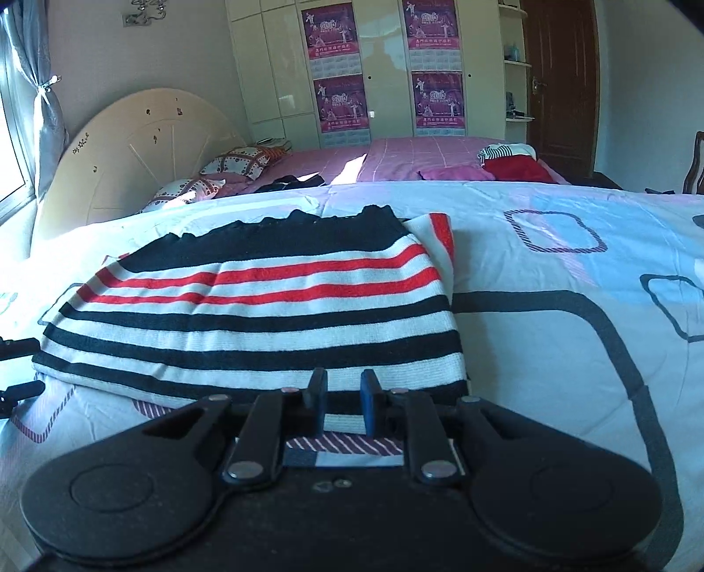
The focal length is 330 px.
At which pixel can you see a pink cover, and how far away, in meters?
[418, 155], 1.520 meters

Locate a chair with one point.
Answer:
(695,162)

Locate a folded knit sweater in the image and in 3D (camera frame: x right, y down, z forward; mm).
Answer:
(264, 312), at (-68, 11, 268)

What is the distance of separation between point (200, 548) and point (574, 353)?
26.0 cm

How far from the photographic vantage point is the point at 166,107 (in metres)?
1.420

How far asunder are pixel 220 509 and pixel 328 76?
9.061 feet

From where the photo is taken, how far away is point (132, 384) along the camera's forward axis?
22.3 centimetres

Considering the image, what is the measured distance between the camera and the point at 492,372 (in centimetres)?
20.9

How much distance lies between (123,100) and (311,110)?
5.209 feet

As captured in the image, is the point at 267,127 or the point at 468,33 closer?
the point at 468,33

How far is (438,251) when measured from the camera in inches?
11.97

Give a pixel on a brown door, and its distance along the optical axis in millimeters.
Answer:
(559, 78), 2106 millimeters

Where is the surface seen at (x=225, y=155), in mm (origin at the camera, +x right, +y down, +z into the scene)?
(-738, -875, 1763)

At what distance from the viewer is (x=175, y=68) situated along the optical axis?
4.822 feet

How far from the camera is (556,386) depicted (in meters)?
0.188

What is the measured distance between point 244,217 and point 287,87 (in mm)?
2383

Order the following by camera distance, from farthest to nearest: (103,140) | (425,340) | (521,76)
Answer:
(521,76) → (103,140) → (425,340)

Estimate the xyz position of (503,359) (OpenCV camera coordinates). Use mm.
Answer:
(114, 43, 217)

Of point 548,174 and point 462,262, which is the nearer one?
point 462,262

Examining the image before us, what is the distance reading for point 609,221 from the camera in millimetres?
343

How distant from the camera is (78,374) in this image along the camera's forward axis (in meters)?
0.237

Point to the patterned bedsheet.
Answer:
[549, 352]
